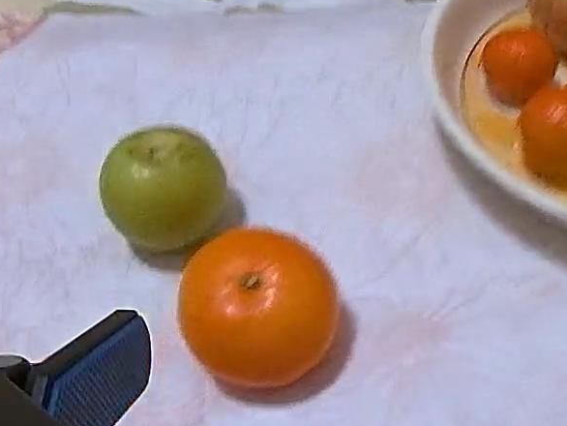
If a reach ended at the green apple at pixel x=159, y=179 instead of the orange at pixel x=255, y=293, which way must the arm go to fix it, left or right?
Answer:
right
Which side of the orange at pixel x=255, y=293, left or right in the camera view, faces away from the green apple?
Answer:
right
